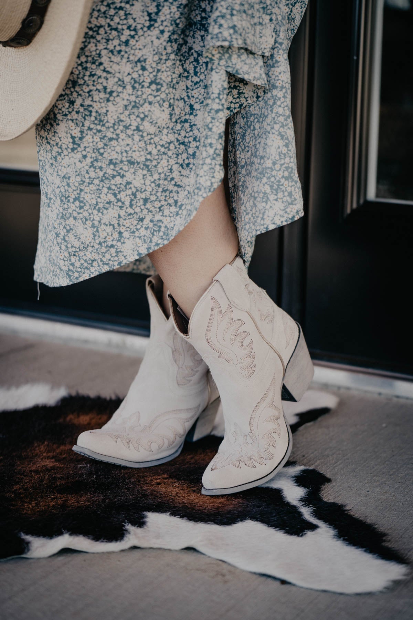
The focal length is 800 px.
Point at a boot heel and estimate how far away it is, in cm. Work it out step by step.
Position in the image: (298, 372)
Edges: (292, 400), (298, 323)
Apparent size = sqrt((298 - 292)^2 + (400 - 323)^2) = 77 px
Actual size ≈ 8.1 cm
Depth = focal length * actual size / apparent size = 800 * 8.1 / 77 = 84.2 cm
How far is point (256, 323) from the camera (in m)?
0.782
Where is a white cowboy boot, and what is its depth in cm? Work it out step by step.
Position in the image: (247, 375)
Edges: (238, 257), (255, 485)
Apparent size = sqrt((255 - 238)^2 + (485 - 257)^2) = 229 px
Actual size ≈ 22.3 cm
Depth = focal length * actual size / apparent size = 800 * 22.3 / 229 = 77.9 cm
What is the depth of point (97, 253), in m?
0.745
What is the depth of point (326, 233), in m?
1.065
